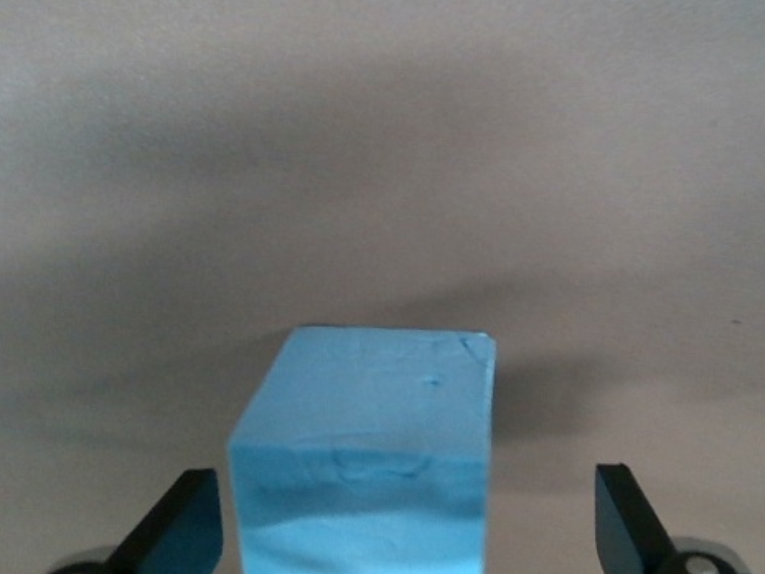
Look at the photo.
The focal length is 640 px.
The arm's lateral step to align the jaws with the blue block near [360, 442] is 0.4 in to the left.
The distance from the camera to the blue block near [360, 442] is 5.6 in.
